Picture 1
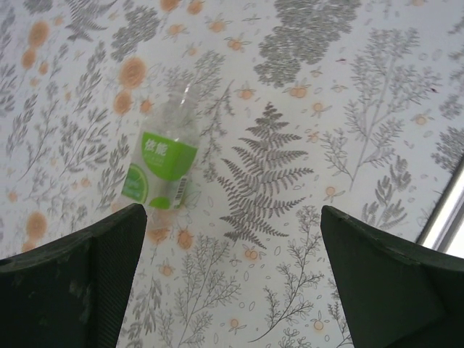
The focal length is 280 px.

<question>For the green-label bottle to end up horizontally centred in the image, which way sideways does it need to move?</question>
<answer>right</answer>
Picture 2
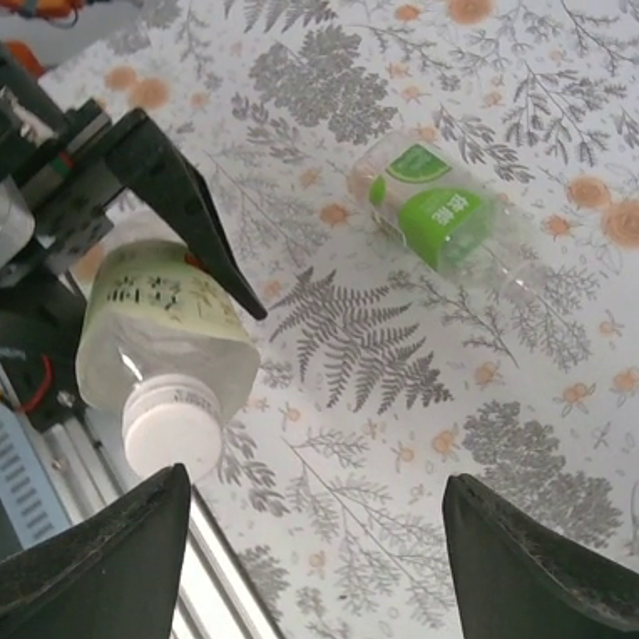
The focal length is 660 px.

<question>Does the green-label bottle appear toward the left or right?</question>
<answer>right</answer>
